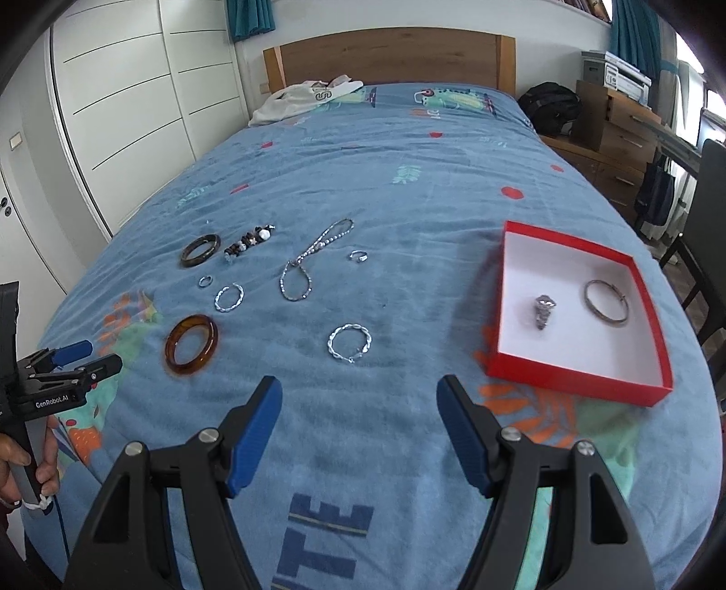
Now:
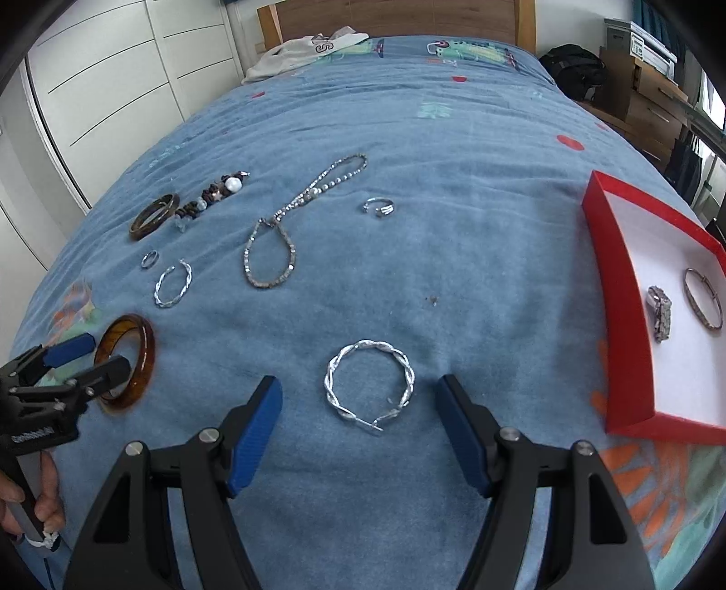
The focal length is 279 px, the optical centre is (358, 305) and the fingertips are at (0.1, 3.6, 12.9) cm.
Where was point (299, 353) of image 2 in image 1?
[315, 331]
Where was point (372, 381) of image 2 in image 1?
[350, 342]
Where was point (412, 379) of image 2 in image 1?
[370, 340]
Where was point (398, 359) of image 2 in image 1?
[363, 331]
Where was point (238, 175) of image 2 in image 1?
[267, 228]
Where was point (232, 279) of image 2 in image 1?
[273, 295]
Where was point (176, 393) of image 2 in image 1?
[240, 357]
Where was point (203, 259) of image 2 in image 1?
[251, 283]
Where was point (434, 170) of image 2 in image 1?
[395, 231]
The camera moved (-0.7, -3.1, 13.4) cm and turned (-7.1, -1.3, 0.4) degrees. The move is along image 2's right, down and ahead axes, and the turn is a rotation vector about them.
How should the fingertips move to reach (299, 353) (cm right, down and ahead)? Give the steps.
In image 1: (315, 331)
Lens distortion: small
Without the rotation = (315, 331) rotated by (7.1, 1.3, -0.4) degrees = (322, 297)
Parallax in y = 297 - 353 = -56 px
Pixels from centre = 297 - 305 = -8 px
Depth = (focal length * move down - pixels from centre * move ahead) / parallax = (279 * (-3.1) - (-8) * 13.4) / (-56) = (-864.9 - (-107.2)) / (-56) = -757.7 / (-56) = 13.5 cm
Right of the camera = (x - centre x) * depth / focal length = (299 - 358) * 13.5 / 279 = -2.9 cm
Down from the camera = (y - centre y) * depth / focal length = (353 - 305) * 13.5 / 279 = 2.3 cm
Offset = (right, down, depth) - fingertips = (-2.9, 2.3, 13.5) - (0.1, 3.6, 12.9) = (-3.0, -1.3, 0.6) cm
Between the fingers? maybe
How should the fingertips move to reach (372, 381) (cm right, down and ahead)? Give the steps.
In image 1: (350, 342)
Lens distortion: small
Without the rotation = (350, 342) rotated by (7.1, 1.3, -0.4) degrees = (357, 307)
Parallax in y = 307 - 381 = -74 px
Pixels from centre = 307 - 305 = 2 px
Depth = (focal length * move down - pixels from centre * move ahead) / parallax = (279 * (-3.1) - 2 * 13.4) / (-74) = (-864.9 - 26.8) / (-74) = -891.7 / (-74) = 12.1 cm
Right of the camera = (x - centre x) * depth / focal length = (372 - 358) * 12.1 / 279 = 0.6 cm
Down from the camera = (y - centre y) * depth / focal length = (381 - 305) * 12.1 / 279 = 3.3 cm
Offset = (right, down, depth) - fingertips = (0.6, 3.3, 12.1) - (0.1, 3.6, 12.9) = (0.5, -0.3, -0.8) cm
Between the fingers? yes
